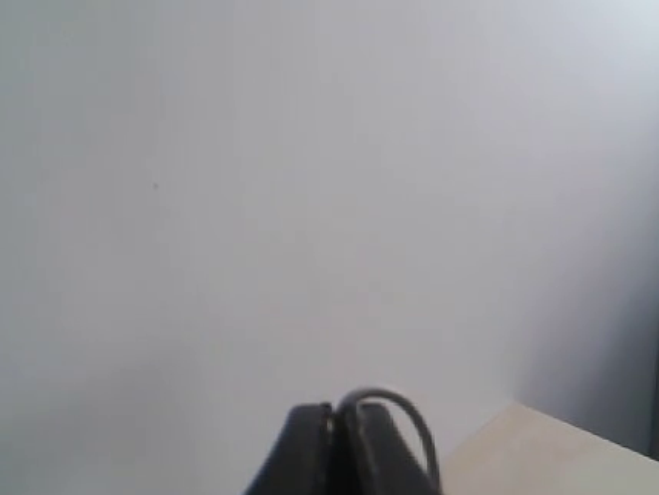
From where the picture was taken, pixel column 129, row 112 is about 629 mm away.
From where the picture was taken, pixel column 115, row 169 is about 631 mm away.
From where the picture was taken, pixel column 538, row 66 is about 1035 mm away.
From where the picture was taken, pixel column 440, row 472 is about 1094 mm away.
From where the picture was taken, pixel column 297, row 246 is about 797 mm away.
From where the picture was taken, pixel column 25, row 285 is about 600 mm away.
